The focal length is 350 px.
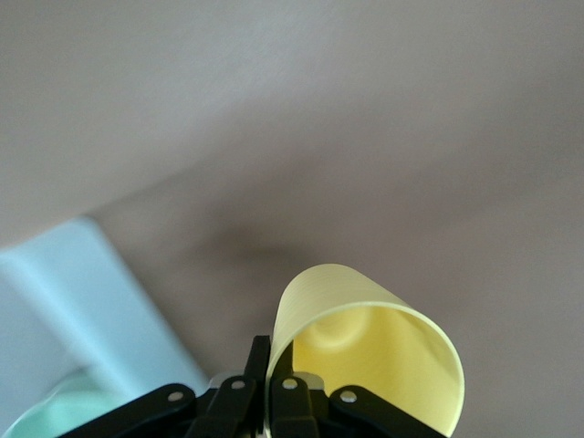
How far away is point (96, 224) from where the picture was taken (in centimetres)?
27.5

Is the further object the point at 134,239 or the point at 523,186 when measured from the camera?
the point at 523,186

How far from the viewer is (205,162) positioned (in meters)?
0.271

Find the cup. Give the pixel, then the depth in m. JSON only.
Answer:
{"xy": [384, 347], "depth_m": 0.201}

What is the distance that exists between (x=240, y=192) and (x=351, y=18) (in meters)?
0.151

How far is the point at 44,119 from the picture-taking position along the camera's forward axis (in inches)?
9.71

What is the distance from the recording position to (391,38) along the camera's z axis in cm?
26.0

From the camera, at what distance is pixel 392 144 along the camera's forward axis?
11.29 inches

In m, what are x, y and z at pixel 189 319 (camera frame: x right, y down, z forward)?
(-0.094, 0.086, 0.314)

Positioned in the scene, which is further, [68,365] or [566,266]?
[566,266]

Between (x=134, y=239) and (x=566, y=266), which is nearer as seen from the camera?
(x=134, y=239)

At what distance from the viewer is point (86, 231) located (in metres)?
0.276

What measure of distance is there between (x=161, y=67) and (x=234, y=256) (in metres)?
0.153

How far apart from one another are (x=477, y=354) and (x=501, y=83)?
0.272 m

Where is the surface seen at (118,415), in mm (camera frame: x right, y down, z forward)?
(-50, 55, 100)

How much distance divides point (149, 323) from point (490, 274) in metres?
0.322

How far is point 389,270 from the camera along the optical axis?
325 mm

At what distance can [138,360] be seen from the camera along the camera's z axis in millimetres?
301
